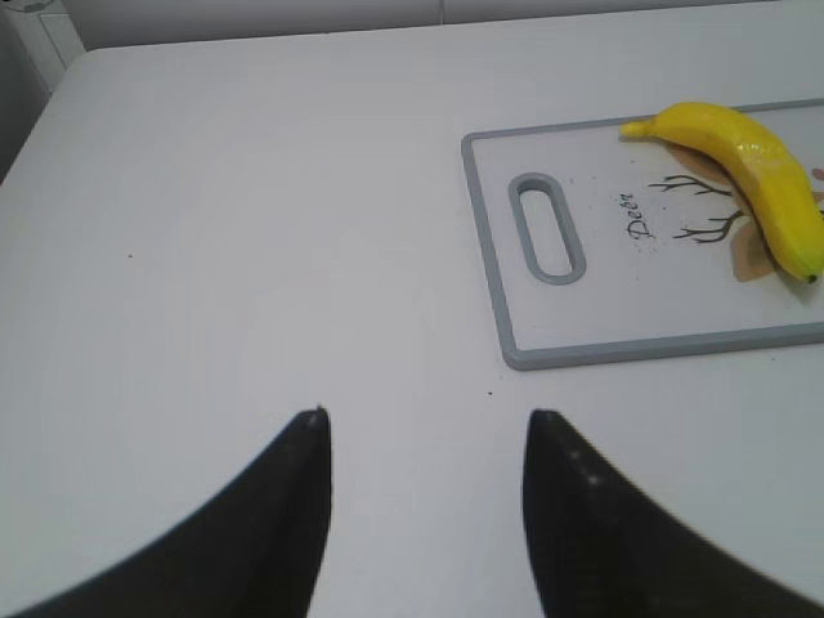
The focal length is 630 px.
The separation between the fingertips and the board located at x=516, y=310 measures 11.7 inches.
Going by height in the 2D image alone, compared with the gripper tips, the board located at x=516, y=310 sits higher.
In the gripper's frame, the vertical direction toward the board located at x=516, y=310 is down.
